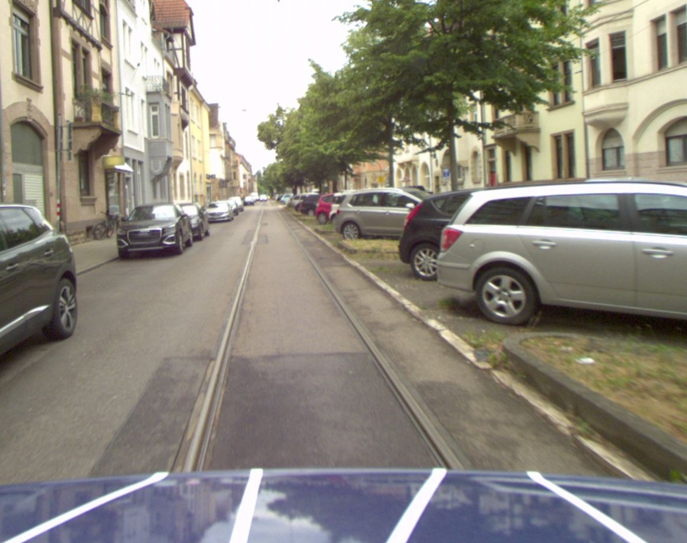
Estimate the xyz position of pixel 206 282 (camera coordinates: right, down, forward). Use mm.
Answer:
(-2790, 212, 10497)

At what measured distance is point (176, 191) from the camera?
39.2m

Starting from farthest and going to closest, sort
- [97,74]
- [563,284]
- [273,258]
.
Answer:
[97,74]
[273,258]
[563,284]

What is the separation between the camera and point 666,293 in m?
5.20

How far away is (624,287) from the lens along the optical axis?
5.36 m

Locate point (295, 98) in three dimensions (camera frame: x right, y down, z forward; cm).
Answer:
(-414, -1407, 4258)

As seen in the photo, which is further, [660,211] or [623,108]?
[623,108]

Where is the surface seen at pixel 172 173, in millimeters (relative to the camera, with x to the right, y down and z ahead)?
(-12506, -6953, 36849)

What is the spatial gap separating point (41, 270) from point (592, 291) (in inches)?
215

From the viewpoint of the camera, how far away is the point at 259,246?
17.5m

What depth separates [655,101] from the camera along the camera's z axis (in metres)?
22.1

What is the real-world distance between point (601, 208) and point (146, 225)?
12.0 meters

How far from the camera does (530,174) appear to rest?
33567 millimetres

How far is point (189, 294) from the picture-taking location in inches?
362

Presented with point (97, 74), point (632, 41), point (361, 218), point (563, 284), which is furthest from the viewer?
point (632, 41)

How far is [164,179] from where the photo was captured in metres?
34.3

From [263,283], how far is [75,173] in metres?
11.0

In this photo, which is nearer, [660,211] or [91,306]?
[660,211]

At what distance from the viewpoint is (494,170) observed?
1496 inches

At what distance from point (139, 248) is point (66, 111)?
20.8 feet

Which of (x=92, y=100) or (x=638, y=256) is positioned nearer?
(x=638, y=256)

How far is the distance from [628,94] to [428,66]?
51.2ft

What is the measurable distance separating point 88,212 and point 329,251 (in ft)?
31.8
